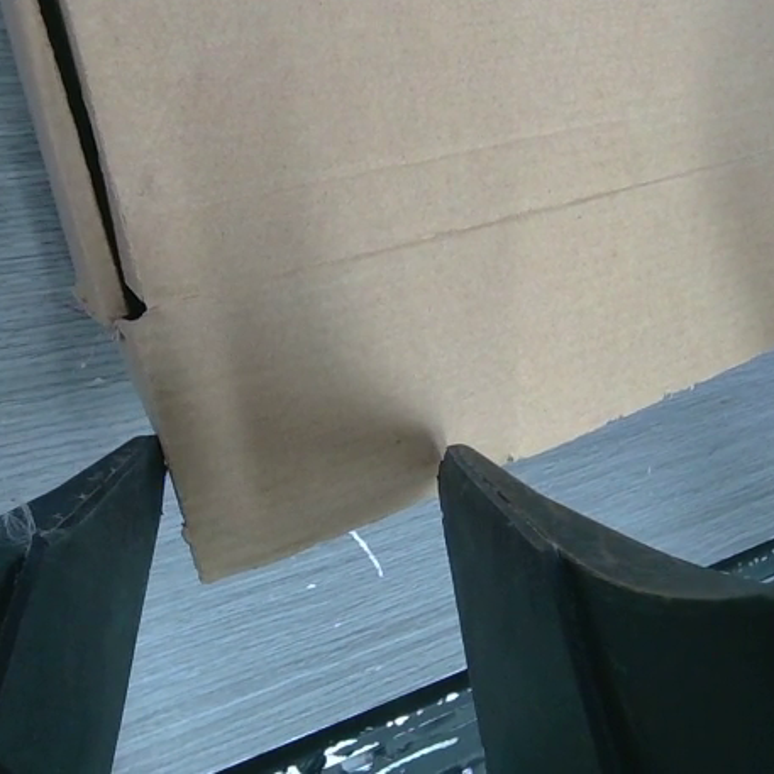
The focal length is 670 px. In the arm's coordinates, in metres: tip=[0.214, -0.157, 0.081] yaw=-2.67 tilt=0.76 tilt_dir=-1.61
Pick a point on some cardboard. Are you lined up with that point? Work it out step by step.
Cardboard: pixel (486, 205)
Spot straight below the gripper: (295, 445)
Offset right in the image ≈ 0.045 m
Offset up in the image ≈ 0.053 m
Image right, in the arm's axes = (cos(yaw), sin(yaw)) = (cos(-2.67), sin(-2.67)) = (-0.891, -0.454)
Image up, in the arm's axes = (-sin(yaw), cos(yaw)) = (0.454, -0.891)
Move = offset right * image right + offset up * image up = 0.045 * (-0.891, -0.454) + 0.053 * (0.454, -0.891) = (-0.016, -0.068) m
New position = tip + move = (0.214, -0.157) + (-0.016, -0.068) = (0.198, -0.225) m
Distance to move = sqrt((-0.016)^2 + (-0.068)^2) = 0.070 m
Lined up (within 0.02 m)? 0.070 >= 0.02, so no
